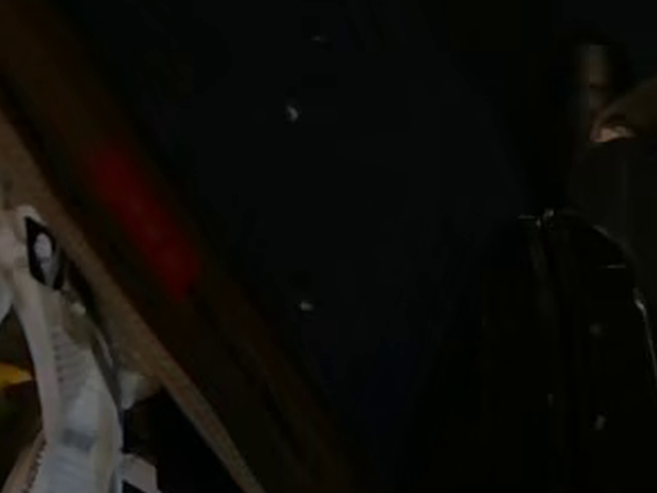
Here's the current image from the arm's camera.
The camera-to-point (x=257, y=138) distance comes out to 64.3 cm.
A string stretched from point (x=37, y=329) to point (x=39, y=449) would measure 6.4 cm.
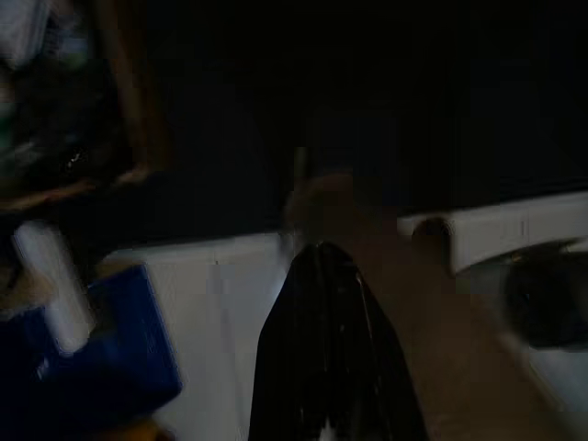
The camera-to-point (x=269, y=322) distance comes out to 8.3 cm.
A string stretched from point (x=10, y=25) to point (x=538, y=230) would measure 85.3 cm.
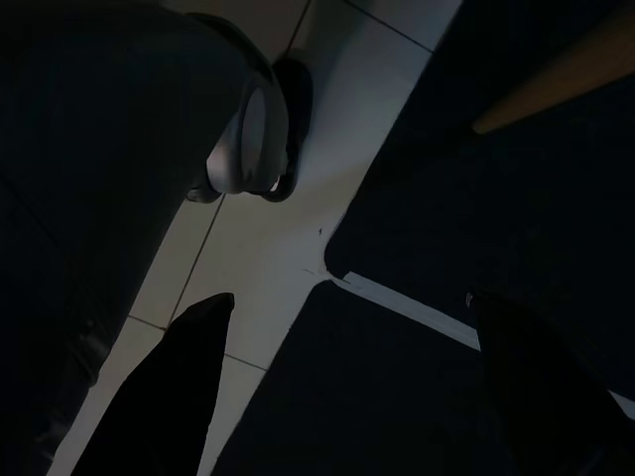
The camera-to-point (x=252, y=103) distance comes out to 23.7 cm.
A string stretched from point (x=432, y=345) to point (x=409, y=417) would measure 16.2 cm.
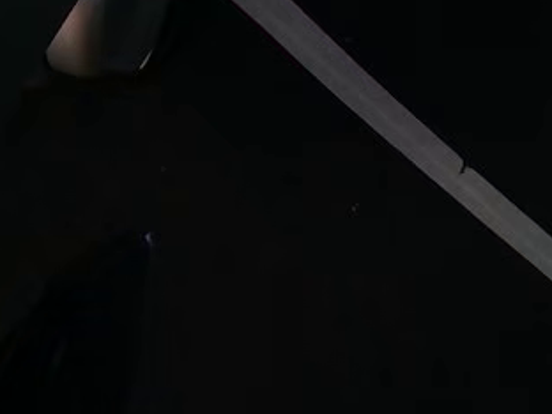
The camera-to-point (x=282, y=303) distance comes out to 62.5 cm.
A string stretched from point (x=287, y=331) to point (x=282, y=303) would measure 2.7 cm.
